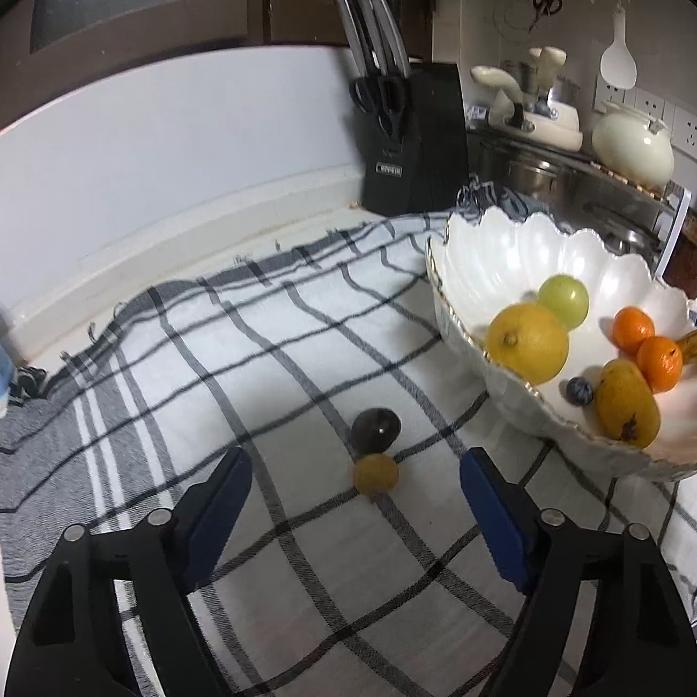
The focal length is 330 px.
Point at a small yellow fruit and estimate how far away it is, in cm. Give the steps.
Pixel: (375, 473)
Opposite edges: (352, 475), (399, 475)
Size in pixels = 399 - 352 = 47 px
True size ≈ 2.3 cm
Depth = focal length * true size / size in pixels = 330 * 2.3 / 47 = 16.1 cm
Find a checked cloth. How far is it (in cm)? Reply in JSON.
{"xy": [262, 354], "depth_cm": 23.8}
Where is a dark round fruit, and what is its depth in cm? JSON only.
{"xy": [375, 428], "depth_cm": 17.2}
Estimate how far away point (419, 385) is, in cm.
21.7
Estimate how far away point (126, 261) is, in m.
0.28
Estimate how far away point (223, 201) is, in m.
0.34
